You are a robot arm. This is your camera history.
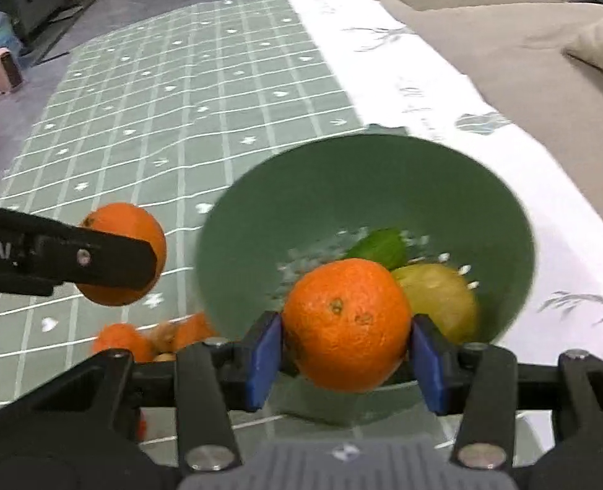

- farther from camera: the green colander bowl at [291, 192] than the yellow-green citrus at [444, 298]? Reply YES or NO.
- YES.
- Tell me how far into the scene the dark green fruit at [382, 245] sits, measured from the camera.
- 0.310 metres.
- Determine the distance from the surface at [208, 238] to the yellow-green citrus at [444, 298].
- 0.144 metres.
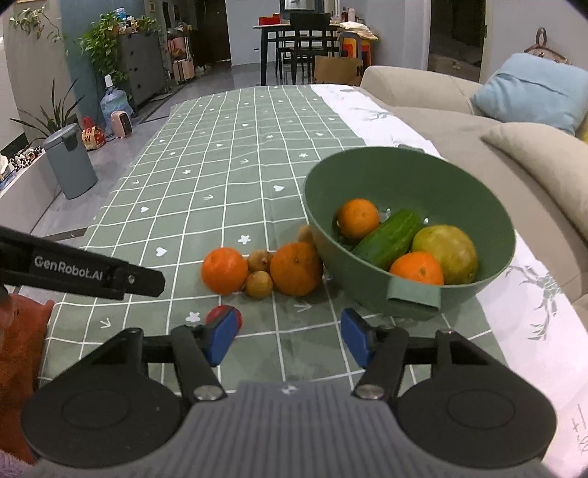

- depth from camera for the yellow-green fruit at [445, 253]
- 0.201 metres.
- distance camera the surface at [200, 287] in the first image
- 0.250 metres.
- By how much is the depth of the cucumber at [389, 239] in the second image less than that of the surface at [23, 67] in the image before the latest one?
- 2.008 metres.
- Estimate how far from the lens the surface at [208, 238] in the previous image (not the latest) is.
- 0.282 metres.
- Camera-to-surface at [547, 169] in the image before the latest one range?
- 0.390 metres.
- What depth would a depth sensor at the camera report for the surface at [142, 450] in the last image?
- 0.035 metres.
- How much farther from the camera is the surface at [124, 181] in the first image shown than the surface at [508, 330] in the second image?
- 0.275 metres.
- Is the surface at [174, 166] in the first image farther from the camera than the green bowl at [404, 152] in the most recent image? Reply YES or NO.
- YES.
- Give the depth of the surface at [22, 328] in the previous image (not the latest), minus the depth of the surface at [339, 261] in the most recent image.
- 0.164 metres.
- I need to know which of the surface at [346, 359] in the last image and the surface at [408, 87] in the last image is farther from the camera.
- The surface at [408, 87] in the last image.
